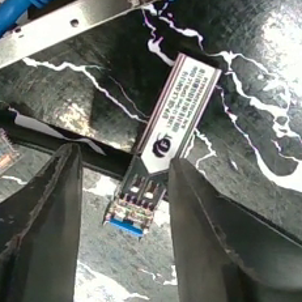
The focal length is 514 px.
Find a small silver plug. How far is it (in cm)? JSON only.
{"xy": [174, 111], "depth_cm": 14.9}
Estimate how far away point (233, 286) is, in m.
0.067
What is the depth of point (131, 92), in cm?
15.8
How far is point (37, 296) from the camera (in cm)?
9.2
